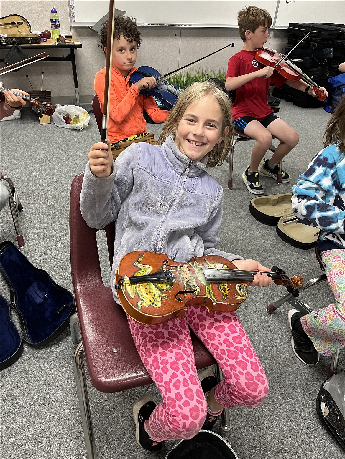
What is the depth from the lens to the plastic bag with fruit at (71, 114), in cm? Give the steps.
Opposite edges: (53, 114), (89, 120)
True size across the line of sight ≈ 34.8 cm
Apparent size = √((89 - 53)² + (120 - 114)²) = 36 px
Focal length ≈ 370 px
Distance from the camera = focal length · true size / apparent size = 370 · 34.8 / 36 = 357.7 cm
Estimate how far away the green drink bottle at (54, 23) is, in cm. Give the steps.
Opposite edges: (53, 6), (56, 40)
True size across the line of sight ≈ 32.2 cm
Apparent size = √((56 - 53)² + (40 - 6)²) = 34 px
Distance from the camera = focal length · true size / apparent size = 370 · 32.2 / 34 = 350.4 cm
